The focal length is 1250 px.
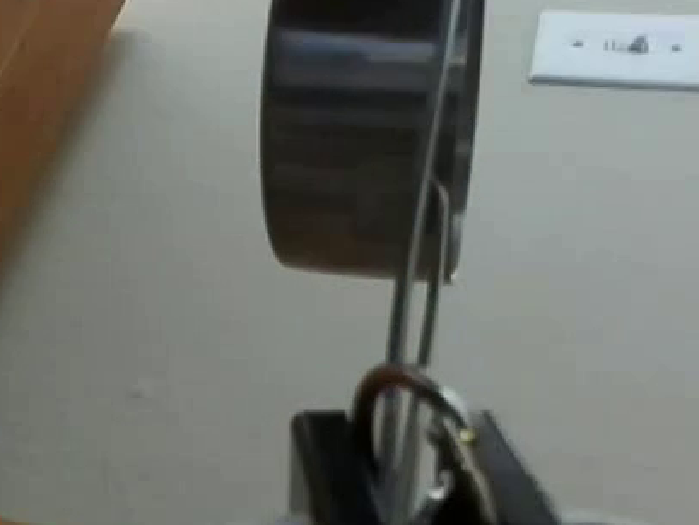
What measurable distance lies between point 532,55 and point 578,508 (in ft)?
1.13

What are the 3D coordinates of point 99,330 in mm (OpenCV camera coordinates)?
(-146, 40, 720)

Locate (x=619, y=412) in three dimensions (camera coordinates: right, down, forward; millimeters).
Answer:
(136, 78, 669)

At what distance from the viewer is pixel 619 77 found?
2.760ft

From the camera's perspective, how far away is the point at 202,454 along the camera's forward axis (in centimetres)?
66.2

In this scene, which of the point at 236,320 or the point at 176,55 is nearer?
the point at 236,320

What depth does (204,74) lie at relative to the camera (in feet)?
2.84

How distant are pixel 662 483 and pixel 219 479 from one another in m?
0.22

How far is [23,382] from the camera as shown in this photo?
0.70 metres

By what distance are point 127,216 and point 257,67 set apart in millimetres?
153

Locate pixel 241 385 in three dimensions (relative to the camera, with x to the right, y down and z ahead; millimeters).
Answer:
(-60, 68, 689)

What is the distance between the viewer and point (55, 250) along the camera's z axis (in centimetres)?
76.5

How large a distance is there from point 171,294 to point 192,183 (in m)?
0.09

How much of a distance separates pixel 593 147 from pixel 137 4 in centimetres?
34.8

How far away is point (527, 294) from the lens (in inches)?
28.58

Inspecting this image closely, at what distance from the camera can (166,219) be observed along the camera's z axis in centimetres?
77.6

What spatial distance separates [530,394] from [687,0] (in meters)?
0.34

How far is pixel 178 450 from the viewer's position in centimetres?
66.4

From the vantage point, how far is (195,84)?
33.73 inches
